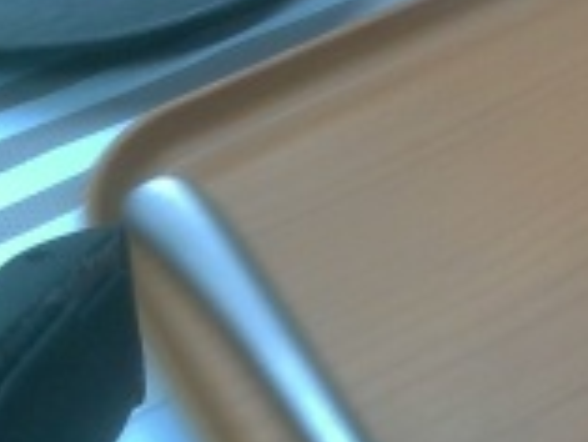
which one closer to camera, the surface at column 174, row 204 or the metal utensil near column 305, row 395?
The metal utensil near column 305, row 395.
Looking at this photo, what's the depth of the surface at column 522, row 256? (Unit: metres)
Around 0.186 metres.
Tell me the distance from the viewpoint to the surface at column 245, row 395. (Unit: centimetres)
Around 17.2 centimetres.
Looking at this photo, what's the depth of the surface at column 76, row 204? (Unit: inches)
Around 8.3 inches.
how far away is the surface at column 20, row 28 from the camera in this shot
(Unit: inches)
Around 9.0 inches.
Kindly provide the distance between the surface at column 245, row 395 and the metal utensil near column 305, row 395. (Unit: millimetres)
Around 13 millimetres.
